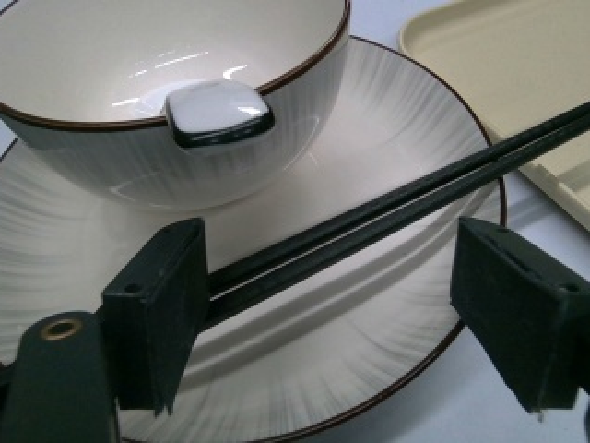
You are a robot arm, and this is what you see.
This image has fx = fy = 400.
<question>I want to know how far the white plate near (37, 268) is from the spoon near (216, 111). Answer in centimetres. Tell me briefly.</question>
<answer>I get 11.2 cm.</answer>
<question>How far away does the white plate near (37, 268) sit from the point where this was shot in centimetres? Tell me briefly.</question>
<answer>The camera is 14.0 cm from the white plate near (37, 268).</answer>
<question>Is pixel (338, 85) or the bowl near (155, 83) the nearer one? Tell me briefly.</question>
<answer>Pixel (338, 85), by the look of it.</answer>
